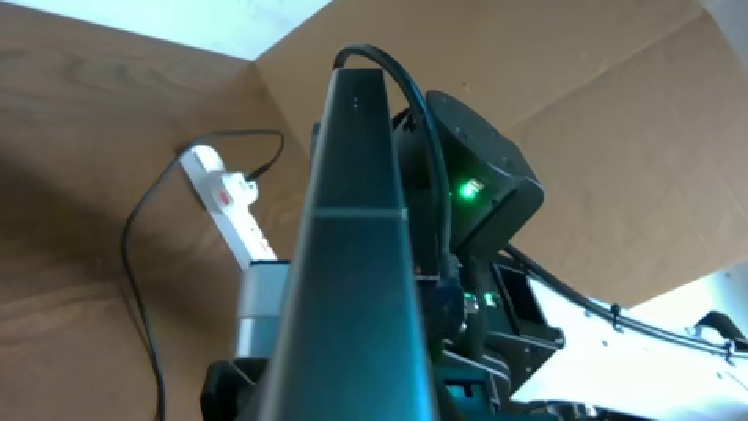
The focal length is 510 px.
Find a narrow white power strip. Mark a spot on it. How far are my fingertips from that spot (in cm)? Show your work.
Where the fingertips would meet: pixel (359, 347), depth ~ 9.5 cm
Narrow white power strip: pixel (228, 194), depth ~ 66.0 cm
Ahead = object depth - fingertip depth = 66.0 - 9.5 = 56.5 cm
Right of the fingertips ~ -17.4 cm
Down from the fingertips ~ 0.2 cm
Straight-line distance = sqrt(ahead**2 + right**2 + down**2) = sqrt(56.5**2 + (-17.4)**2 + 0.2**2) = 59.1 cm
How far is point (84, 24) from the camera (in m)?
0.665
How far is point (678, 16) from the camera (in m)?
0.882
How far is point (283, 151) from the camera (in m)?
1.025
